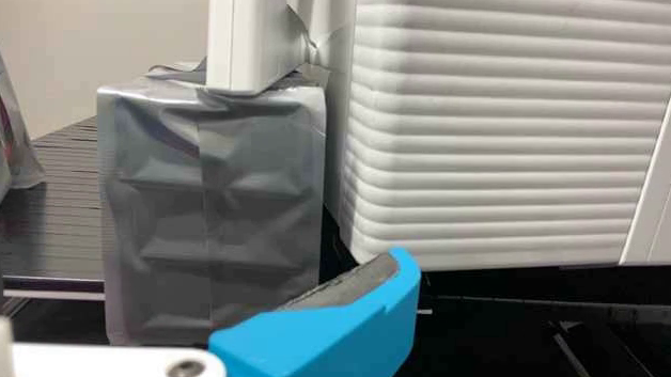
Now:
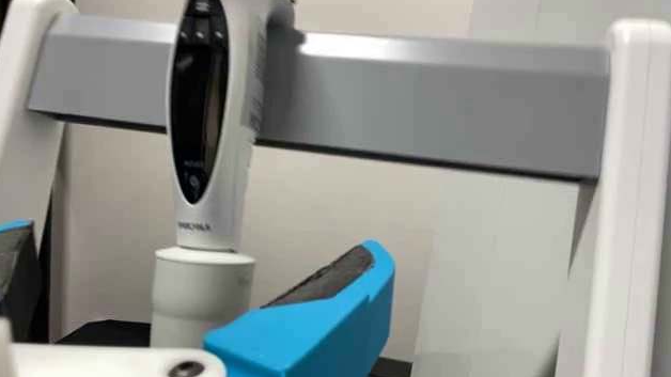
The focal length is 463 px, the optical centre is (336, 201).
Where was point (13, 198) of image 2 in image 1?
out of view
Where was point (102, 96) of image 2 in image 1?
out of view
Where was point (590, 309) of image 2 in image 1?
out of view
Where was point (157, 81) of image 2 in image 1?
out of view
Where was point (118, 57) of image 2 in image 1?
out of view
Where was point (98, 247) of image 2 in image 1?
out of view
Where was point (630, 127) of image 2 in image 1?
out of view
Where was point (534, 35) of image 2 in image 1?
out of view
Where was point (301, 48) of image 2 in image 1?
out of view
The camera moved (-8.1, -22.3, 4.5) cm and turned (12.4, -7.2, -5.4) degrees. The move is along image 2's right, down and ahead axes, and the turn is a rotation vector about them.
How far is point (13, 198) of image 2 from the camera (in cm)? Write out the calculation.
In image 1: out of view, so can't triangulate
Depth by eye ≈ 21.8 cm
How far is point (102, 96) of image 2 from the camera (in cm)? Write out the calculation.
In image 1: out of view, so can't triangulate
Depth by eye ≈ 21.2 cm
